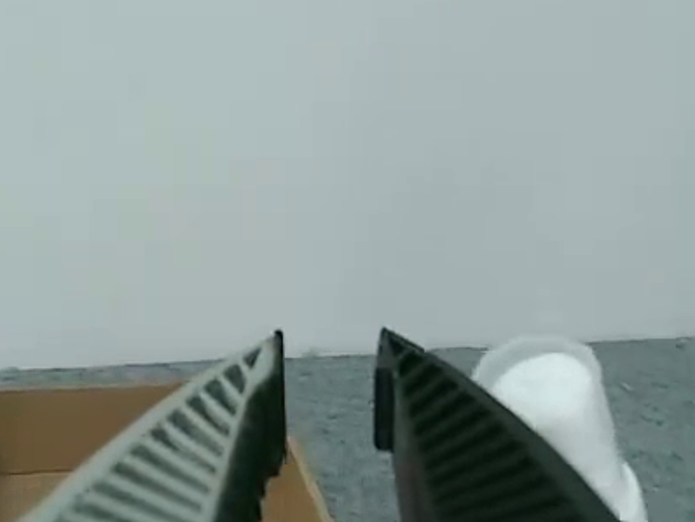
Between the spot at pixel (51, 398) and the spot at pixel (89, 20), how far is it (mm)?
Answer:
about 241 millimetres
Taking the spot at pixel (89, 20) as the reference, how far behind it is the spot at pixel (447, 86) in depth (mm)?
Answer:
about 85 millimetres
Any idea how far the spot at pixel (451, 484) is from the spot at pixel (447, 86) (mm)?
Answer:
about 534 millimetres
For this image, determine the depth of the spot at pixel (61, 243). Answer in mm.
Answer:
about 558 millimetres
